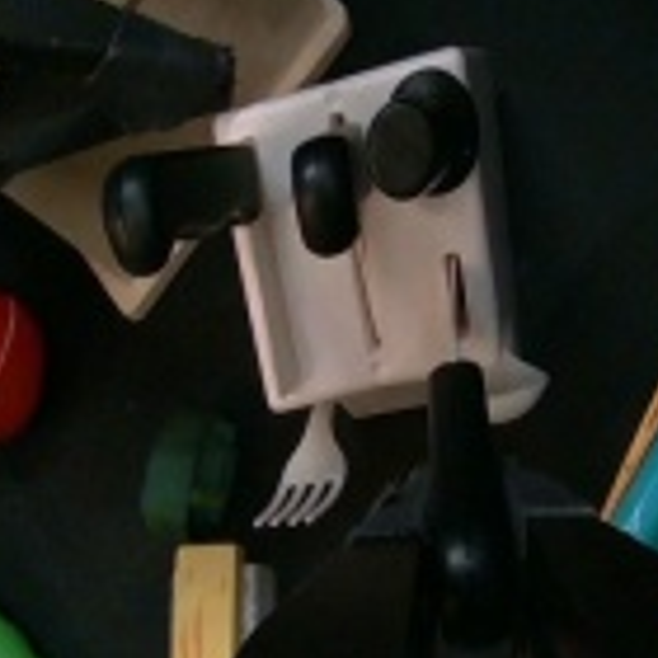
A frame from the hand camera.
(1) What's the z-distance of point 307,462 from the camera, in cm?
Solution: Around 30.3 centimeters.
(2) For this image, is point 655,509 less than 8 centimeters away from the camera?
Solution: No
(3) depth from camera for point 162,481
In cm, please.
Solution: Point 162,481 sits about 29.2 centimeters away.
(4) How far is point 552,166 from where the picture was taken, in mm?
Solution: 301 millimeters from the camera.
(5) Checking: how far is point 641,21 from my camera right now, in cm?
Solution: 30.3 centimeters from the camera.
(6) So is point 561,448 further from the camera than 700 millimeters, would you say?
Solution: No
